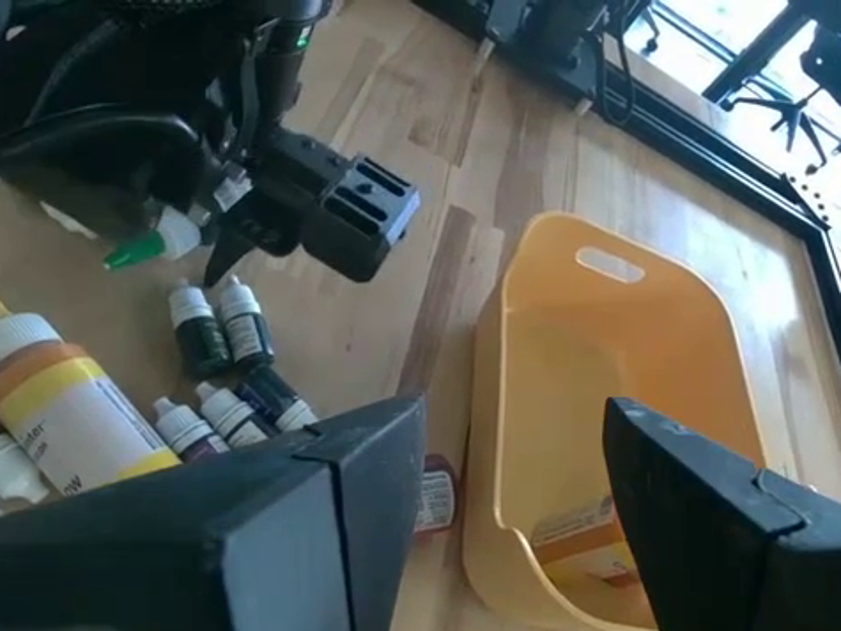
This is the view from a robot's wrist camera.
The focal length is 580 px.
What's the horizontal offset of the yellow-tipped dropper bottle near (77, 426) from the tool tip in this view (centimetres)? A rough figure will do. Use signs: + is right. -15
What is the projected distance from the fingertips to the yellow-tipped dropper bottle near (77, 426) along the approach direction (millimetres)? 78
